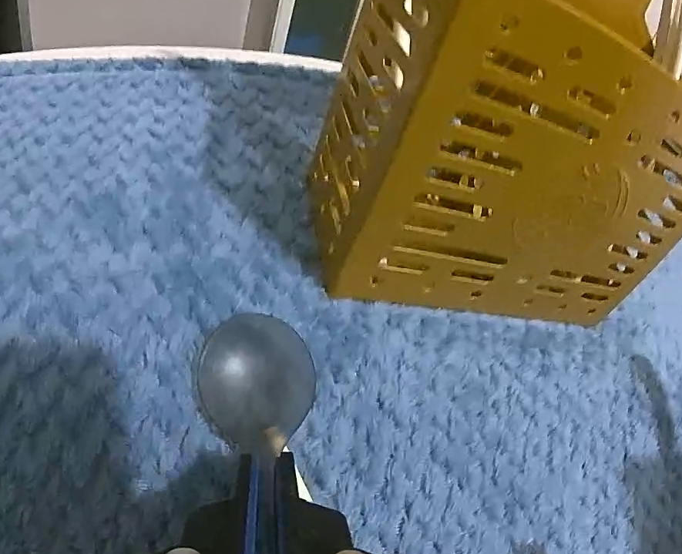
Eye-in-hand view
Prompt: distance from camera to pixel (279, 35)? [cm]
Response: About 107.4 cm

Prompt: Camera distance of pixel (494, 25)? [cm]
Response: About 10.1 cm

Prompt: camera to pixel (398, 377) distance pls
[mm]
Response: About 164 mm

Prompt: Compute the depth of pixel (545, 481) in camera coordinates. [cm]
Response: About 15.5 cm

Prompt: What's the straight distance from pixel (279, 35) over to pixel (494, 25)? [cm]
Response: About 112.8 cm

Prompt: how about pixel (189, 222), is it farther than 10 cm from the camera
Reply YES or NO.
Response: YES

